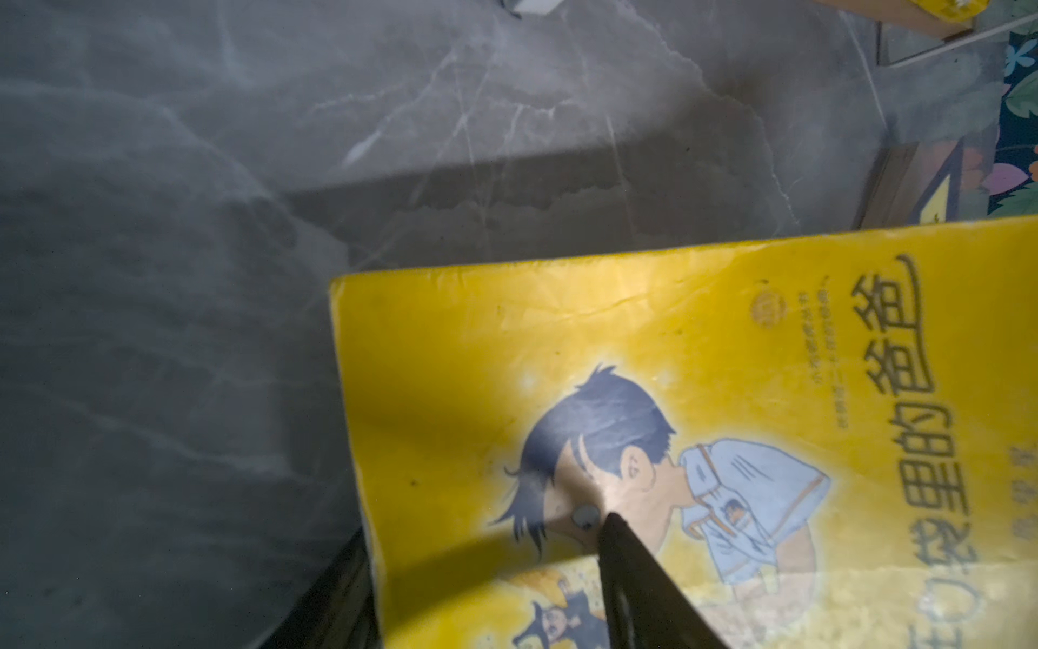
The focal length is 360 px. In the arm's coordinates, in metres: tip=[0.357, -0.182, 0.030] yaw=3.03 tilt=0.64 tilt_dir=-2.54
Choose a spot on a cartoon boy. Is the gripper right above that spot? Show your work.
Cartoon boy: at (596, 465)
Where the gripper would land: (495, 538)
Gap right in the picture ≈ 0.023 m
Gap up in the picture ≈ 0.018 m
Picture right, in the arm's axes = (cos(yaw), sin(yaw)) = (cos(3.03), sin(3.03)) = (-0.994, 0.111)
Picture up, in the arm's axes = (-sin(yaw), cos(yaw)) = (-0.111, -0.994)
Move = gap right × picture right + gap up × picture up = 0.023 × (-0.994, 0.111) + 0.018 × (-0.111, -0.994) = (-0.025, -0.015) m
Goal = tip + move = (0.357, -0.182) + (-0.025, -0.015) = (0.332, -0.197) m
Distance to move = √((-0.025)² + (-0.015)²) = 0.029 m
Lined up (within 0.02 m)? 0.029 ≥ 0.02, so no
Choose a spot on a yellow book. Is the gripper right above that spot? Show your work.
Yellow book: at (776, 397)
Where the gripper would land: (495, 538)
Gap right in the picture ≈ 0.068 m
Gap up in the picture ≈ 0.033 m
Picture right, in the arm's axes = (cos(yaw), sin(yaw)) = (cos(3.03), sin(3.03)) = (-0.994, 0.111)
Picture up, in the arm's axes = (-sin(yaw), cos(yaw)) = (-0.111, -0.994)
Move = gap right × picture right + gap up × picture up = 0.068 × (-0.994, 0.111) + 0.033 × (-0.111, -0.994) = (-0.071, -0.025) m
Goal = tip + move = (0.357, -0.182) + (-0.071, -0.025) = (0.286, -0.207) m
Distance to move = √((-0.071)² + (-0.025)²) = 0.075 m
Lined up (within 0.02 m)? 0.075 ≥ 0.02, so no
